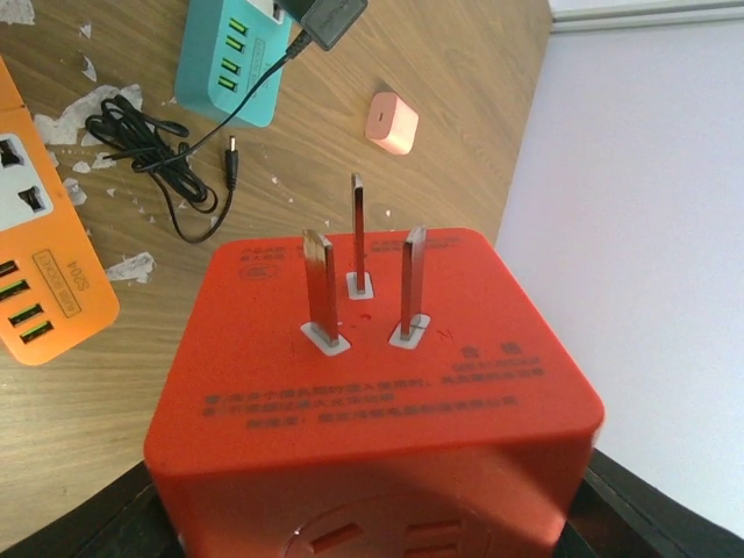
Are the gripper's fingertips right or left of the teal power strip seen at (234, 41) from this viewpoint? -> Right
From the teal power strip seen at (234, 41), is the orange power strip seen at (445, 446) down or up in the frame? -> Down
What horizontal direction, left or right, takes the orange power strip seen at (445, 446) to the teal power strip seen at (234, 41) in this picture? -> Left
